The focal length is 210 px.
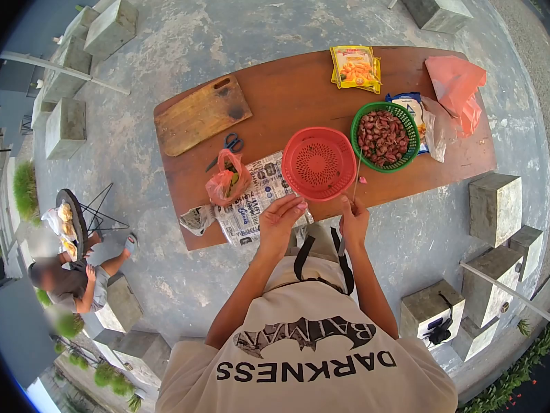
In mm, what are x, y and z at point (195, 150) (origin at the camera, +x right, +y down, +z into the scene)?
(-295, -204, 723)

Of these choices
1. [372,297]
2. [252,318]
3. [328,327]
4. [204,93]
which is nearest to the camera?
[328,327]

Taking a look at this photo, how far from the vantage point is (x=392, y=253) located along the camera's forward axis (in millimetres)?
1477

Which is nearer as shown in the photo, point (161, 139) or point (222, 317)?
point (222, 317)

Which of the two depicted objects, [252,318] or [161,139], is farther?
[161,139]

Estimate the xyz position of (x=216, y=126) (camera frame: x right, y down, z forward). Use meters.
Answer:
(-0.205, -0.274, 0.678)

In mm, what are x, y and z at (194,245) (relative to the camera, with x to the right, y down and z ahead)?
(-316, 153, 780)

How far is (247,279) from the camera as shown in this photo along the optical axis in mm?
428

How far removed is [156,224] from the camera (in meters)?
1.612

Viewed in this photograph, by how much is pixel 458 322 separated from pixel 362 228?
1.944 metres

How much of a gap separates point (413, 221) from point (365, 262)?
1.323m

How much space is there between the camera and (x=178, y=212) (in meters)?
0.771

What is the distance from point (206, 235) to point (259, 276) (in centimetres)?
40.2

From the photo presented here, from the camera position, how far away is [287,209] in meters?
0.455

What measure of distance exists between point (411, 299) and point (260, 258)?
5.815ft

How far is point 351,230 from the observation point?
443mm

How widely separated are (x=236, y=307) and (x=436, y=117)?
0.869 m

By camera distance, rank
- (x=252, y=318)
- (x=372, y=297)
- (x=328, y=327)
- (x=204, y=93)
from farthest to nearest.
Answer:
(x=204, y=93), (x=372, y=297), (x=252, y=318), (x=328, y=327)

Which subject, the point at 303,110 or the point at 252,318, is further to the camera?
the point at 303,110

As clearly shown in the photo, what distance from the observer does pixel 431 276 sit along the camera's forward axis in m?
1.479

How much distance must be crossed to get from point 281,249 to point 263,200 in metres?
0.284

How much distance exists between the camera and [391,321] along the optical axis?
1.216ft

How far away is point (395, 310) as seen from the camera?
1.654m
